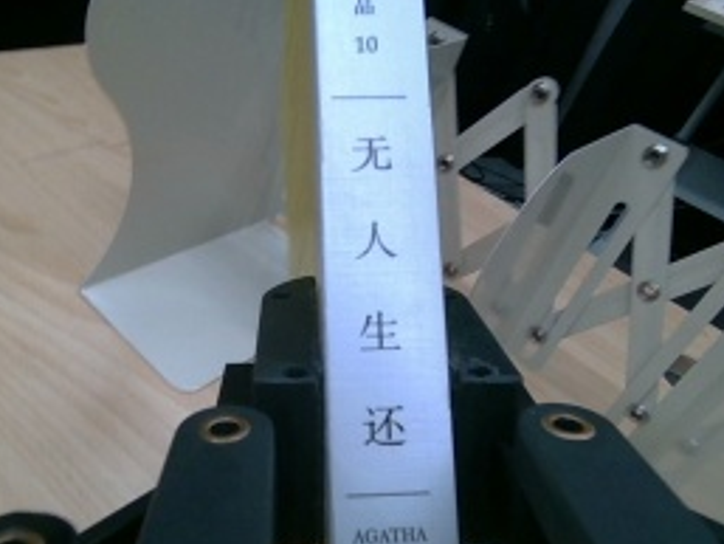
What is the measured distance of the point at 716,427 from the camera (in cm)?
27.4

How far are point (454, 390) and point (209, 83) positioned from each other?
256mm

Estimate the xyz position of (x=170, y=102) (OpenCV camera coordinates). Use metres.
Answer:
(-0.090, -0.079, 0.280)

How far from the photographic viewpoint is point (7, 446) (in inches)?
8.90

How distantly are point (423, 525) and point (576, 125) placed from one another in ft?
6.429

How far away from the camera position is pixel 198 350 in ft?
0.969

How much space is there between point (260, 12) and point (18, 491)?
235mm

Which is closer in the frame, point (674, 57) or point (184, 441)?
point (184, 441)

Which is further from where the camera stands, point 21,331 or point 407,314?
point 21,331

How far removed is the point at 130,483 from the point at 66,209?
0.183 m

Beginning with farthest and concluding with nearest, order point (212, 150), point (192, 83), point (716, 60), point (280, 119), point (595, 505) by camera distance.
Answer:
point (716, 60)
point (280, 119)
point (212, 150)
point (192, 83)
point (595, 505)

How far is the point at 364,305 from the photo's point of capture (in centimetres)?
7.5

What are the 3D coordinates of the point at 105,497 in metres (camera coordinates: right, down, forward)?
(-0.098, 0.087, 0.225)

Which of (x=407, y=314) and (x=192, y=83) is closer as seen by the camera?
(x=407, y=314)

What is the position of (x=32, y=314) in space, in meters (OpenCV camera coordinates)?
(-0.157, 0.020, 0.279)

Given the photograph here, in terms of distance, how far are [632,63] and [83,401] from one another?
1796 mm

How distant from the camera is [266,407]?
7.4 centimetres

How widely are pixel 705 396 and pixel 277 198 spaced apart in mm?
258

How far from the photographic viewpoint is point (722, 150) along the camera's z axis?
5.657 ft

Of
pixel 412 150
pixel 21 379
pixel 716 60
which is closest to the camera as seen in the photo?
pixel 412 150

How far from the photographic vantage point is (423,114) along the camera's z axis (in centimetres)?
8.0

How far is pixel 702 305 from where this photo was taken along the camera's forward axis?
10.52 inches

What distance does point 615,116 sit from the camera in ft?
5.907
